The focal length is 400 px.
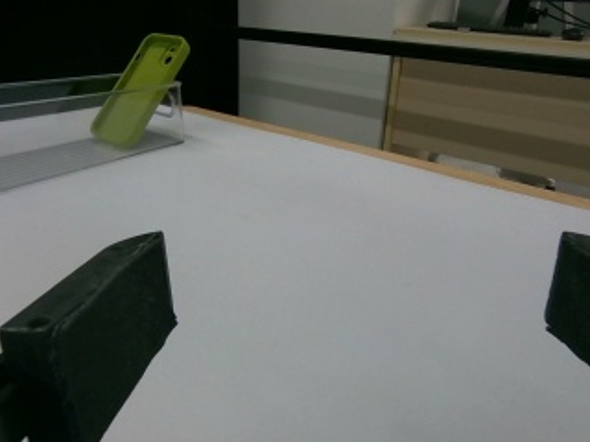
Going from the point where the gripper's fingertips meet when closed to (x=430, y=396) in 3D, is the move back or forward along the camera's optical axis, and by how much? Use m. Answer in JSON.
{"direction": "forward", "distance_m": 0.072}

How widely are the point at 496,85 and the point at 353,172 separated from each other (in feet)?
3.65

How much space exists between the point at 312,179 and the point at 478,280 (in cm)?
20.9

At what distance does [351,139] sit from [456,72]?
1.566ft

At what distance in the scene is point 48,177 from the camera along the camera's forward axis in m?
0.41

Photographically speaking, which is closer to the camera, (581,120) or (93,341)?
(93,341)

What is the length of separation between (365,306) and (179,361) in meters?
0.11

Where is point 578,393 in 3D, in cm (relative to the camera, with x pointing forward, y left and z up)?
(18.4, -13.7, -8.4)

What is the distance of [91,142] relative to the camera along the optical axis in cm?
42.5

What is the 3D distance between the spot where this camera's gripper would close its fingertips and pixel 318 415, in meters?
0.10

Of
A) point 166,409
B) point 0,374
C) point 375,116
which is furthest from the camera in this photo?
point 375,116

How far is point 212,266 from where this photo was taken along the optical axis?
0.28 metres

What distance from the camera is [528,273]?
275 millimetres

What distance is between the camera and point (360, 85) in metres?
1.54

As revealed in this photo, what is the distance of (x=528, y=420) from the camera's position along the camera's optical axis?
6.75 inches

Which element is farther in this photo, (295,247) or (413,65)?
(413,65)

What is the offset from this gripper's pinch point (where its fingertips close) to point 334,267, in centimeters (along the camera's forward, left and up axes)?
(16.8, -1.2, -2.4)

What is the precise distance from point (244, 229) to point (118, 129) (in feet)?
0.72

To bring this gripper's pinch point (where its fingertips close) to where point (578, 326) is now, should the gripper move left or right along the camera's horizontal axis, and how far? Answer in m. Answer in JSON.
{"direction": "right", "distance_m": 0.045}

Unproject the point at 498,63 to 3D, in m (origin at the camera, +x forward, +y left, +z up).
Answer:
(0.982, -0.519, 0.402)

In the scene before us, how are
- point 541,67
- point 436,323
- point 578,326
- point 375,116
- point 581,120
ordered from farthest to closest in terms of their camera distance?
point 375,116
point 581,120
point 541,67
point 436,323
point 578,326

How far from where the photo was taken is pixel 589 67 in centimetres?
87.2

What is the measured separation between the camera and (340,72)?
5.145ft

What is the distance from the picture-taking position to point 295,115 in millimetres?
1770

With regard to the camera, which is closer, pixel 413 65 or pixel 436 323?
pixel 436 323

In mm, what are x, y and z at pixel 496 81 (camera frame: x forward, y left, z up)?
(1284, -672, 463)

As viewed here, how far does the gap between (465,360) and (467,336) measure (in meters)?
0.02
